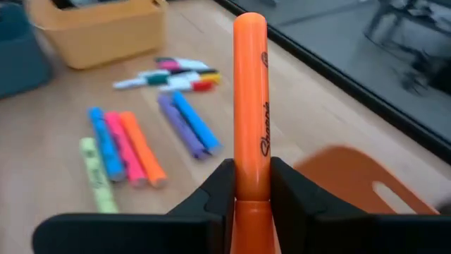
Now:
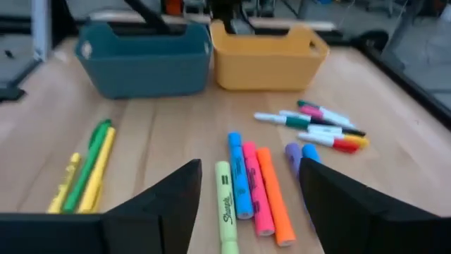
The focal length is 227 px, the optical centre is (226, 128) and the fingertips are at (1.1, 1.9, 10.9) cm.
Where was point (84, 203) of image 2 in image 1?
out of view
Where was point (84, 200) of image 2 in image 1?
out of view
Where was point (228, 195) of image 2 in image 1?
[96, 165]
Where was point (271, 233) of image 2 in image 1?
[144, 180]
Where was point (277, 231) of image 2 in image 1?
[148, 176]
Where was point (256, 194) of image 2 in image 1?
[123, 154]
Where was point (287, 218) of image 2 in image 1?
[156, 162]
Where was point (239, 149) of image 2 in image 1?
[101, 122]
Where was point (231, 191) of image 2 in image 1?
[99, 161]
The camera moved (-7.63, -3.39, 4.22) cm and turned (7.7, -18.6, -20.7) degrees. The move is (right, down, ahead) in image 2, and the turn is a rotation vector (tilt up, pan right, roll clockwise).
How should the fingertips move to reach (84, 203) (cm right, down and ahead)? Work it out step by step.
Match in image 1: out of view, so can't triangulate
Depth by eye ~ 23.4 cm
Right of the camera ~ -14.9 cm
Down from the camera ~ 7.9 cm
From the fingertips = (right, down, depth) - fingertips = (-14.9, 7.9, 23.4) - (1.1, 1.9, 10.9) = (-16.0, 6.0, 12.5) cm
Between the fingers? no
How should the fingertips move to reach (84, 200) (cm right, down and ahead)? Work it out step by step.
Match in image 1: out of view, so can't triangulate
Depth by eye ~ 23.7 cm
Right of the camera ~ -15.1 cm
Down from the camera ~ 7.6 cm
From the fingertips = (right, down, depth) - fingertips = (-15.1, 7.6, 23.7) - (1.1, 1.9, 10.9) = (-16.2, 5.7, 12.8) cm
Between the fingers? no
